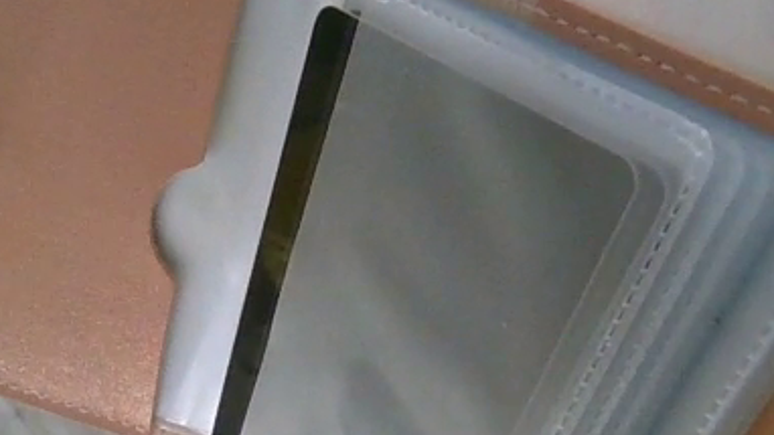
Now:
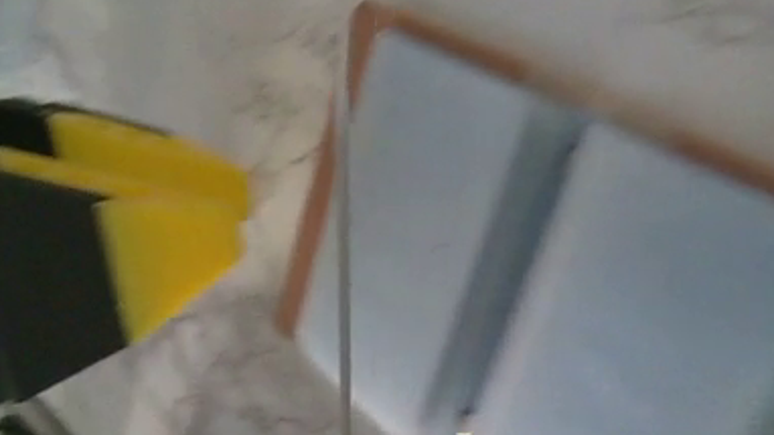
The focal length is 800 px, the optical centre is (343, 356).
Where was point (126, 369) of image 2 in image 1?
out of view
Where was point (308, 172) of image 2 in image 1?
hidden
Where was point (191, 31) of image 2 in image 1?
out of view
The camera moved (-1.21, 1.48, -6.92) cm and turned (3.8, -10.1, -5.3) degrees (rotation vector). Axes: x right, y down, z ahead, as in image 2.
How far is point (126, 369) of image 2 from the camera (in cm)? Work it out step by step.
Same point in image 1: out of view, so can't triangulate
Depth by eye ≈ 38.6 cm
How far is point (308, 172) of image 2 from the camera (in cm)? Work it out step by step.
Same point in image 1: hidden, so can't triangulate
Depth by eye ≈ 25.5 cm
